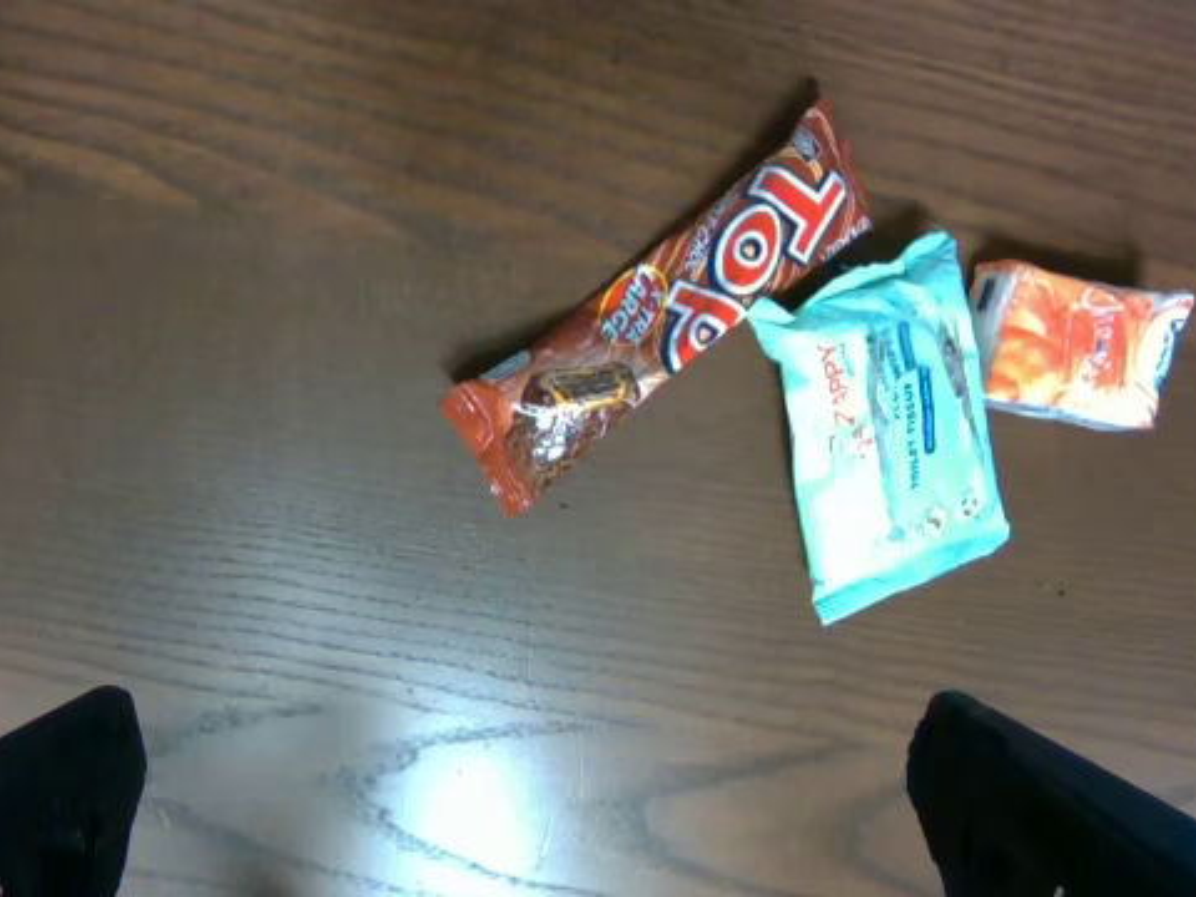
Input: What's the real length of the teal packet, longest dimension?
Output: 11.9 cm.
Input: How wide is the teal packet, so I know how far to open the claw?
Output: 6.9 cm.
